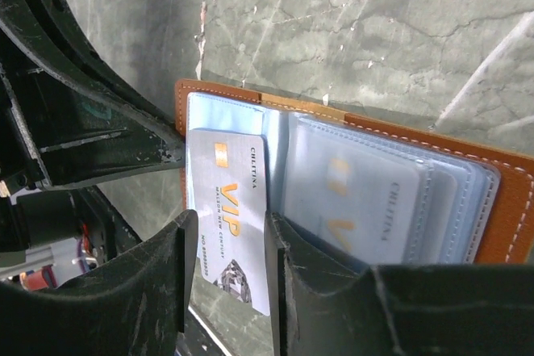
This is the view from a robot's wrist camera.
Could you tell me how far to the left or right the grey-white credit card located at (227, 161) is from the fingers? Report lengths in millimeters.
left by 2
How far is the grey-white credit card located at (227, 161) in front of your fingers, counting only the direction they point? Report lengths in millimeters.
23
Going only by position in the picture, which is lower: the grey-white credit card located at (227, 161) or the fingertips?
the fingertips
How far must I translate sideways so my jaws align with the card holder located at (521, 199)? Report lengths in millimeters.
right by 72
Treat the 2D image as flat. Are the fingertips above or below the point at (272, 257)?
above
